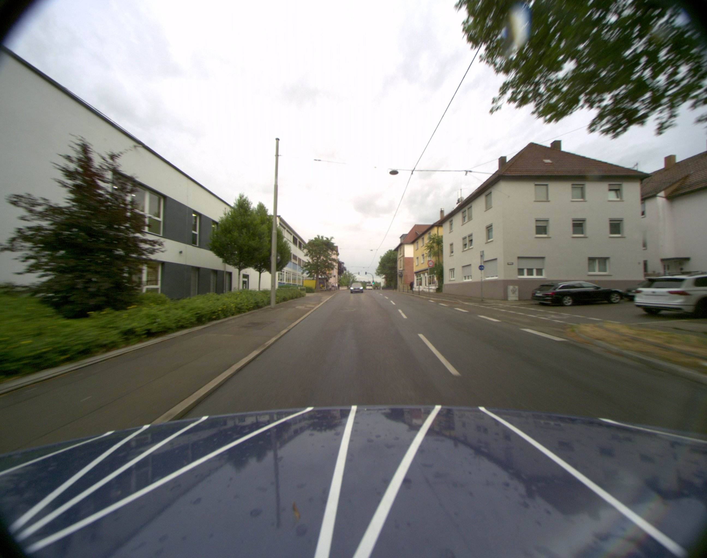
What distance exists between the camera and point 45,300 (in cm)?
733

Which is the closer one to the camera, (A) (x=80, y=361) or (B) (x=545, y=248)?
(A) (x=80, y=361)

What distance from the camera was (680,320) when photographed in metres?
9.60

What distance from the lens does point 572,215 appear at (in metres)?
19.0

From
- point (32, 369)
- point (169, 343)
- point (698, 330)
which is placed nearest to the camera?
point (32, 369)

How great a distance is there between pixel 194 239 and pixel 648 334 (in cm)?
2412

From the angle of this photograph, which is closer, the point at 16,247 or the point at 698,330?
the point at 16,247

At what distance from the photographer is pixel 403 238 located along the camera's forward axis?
61.6m

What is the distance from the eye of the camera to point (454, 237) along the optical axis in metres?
28.4

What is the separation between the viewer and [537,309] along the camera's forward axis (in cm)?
1403

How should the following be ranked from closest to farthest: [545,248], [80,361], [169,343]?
[80,361] < [169,343] < [545,248]

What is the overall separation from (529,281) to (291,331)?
1860 cm

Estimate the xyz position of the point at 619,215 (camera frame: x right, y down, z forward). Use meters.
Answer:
(20.25, -5.03, 18.99)

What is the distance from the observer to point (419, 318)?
34.1 feet

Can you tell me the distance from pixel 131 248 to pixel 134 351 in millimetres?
5589

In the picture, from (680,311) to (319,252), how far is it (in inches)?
1505

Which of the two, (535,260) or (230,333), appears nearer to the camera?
(230,333)

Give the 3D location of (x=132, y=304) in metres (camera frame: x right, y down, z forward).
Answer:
(-7.20, 0.73, 8.02)

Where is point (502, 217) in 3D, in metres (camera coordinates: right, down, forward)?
(11.39, -4.95, 19.18)

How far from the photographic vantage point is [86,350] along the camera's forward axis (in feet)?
15.0

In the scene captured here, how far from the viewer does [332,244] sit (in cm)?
4213

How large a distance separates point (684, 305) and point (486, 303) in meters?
8.92

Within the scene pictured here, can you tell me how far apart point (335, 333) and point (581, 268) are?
69.2 ft
